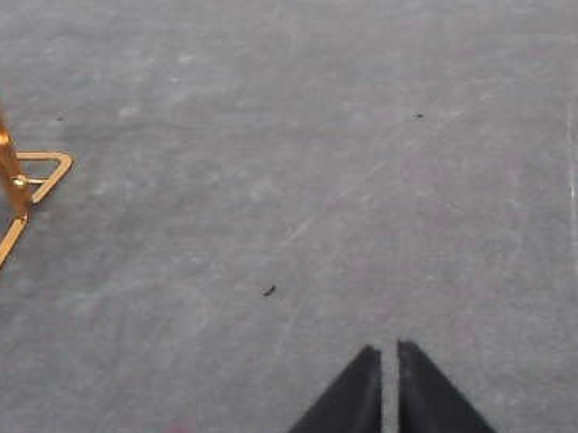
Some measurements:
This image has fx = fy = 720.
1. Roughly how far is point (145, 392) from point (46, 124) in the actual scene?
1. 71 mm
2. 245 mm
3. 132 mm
2. 245 mm
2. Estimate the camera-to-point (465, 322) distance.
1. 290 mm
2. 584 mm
1. 290 mm
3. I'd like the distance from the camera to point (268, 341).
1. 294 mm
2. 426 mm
1. 294 mm
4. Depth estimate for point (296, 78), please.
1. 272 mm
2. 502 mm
2. 502 mm
